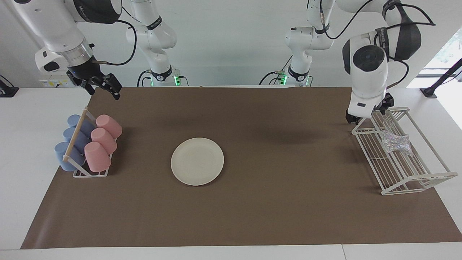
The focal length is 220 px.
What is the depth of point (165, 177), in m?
0.926
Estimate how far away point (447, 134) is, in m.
1.100
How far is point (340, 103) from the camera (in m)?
1.185
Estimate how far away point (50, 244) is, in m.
0.775
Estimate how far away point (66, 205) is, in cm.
85.6
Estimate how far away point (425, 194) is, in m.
0.907
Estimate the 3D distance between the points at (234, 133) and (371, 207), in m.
0.641
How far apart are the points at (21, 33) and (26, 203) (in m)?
1.387
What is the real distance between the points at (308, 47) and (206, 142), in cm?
71.9
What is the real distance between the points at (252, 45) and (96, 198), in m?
1.462
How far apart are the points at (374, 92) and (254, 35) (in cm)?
124.7
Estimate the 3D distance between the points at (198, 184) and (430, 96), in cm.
136.6
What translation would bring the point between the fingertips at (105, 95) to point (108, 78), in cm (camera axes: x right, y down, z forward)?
6.3, -3.2, -9.7
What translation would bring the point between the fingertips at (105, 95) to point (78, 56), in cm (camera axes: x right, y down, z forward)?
3.5, -7.0, -18.0
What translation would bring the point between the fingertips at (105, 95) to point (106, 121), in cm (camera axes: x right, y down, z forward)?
-8.7, 8.1, 16.1
